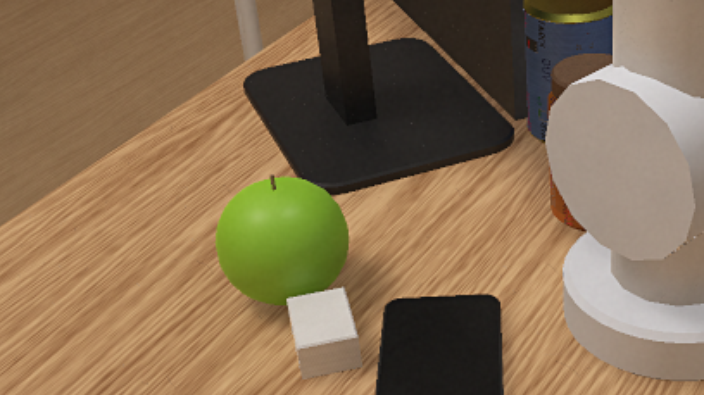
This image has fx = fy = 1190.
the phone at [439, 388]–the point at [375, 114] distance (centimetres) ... 32.9
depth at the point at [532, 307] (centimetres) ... 73.5
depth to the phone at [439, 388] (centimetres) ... 66.9
